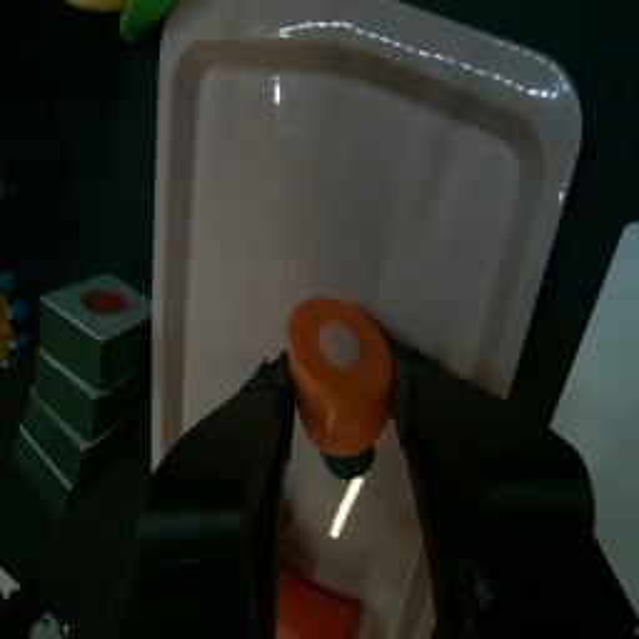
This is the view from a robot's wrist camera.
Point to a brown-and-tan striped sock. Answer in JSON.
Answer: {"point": null}
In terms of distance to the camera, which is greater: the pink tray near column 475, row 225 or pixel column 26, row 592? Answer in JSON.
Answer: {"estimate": "pixel column 26, row 592"}
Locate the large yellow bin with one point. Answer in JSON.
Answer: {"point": null}
